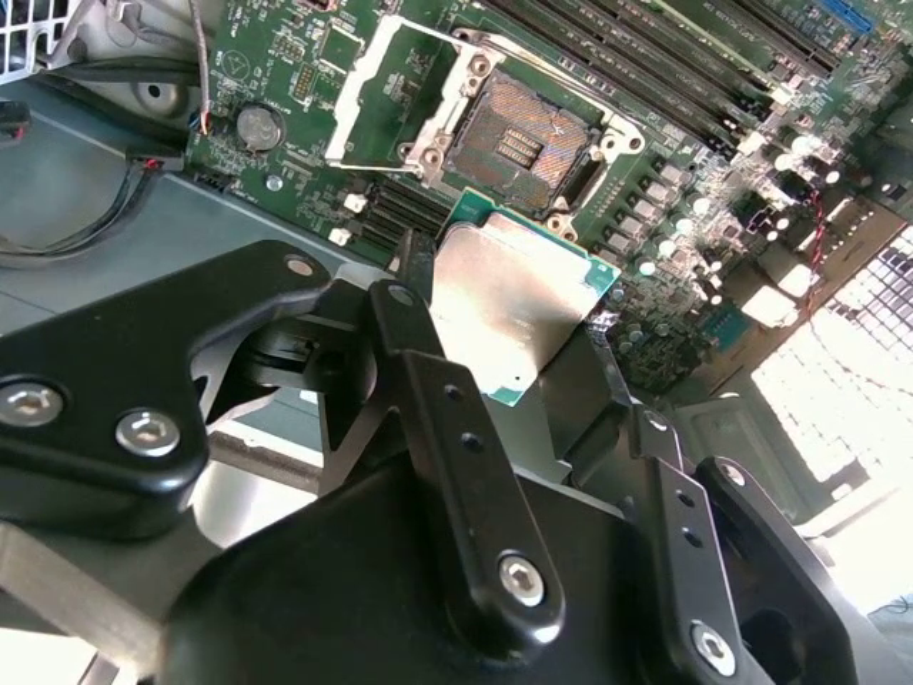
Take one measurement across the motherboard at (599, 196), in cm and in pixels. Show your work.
Physical size: about 30.3 cm
Edge pixels: (240, 196), (849, 196)
Apparent size = 849 - 240 = 609 px
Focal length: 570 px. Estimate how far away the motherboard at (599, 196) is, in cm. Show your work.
Depth = focal length * physical size / apparent size = 570 * 30.3 / 609 = 28.4 cm
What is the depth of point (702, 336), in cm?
33.1
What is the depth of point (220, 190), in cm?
28.3
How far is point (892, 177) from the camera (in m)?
0.26
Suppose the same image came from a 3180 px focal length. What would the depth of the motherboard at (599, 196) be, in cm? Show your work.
Depth = focal length * physical size / apparent size = 3180 * 30.3 / 609 = 158.2 cm
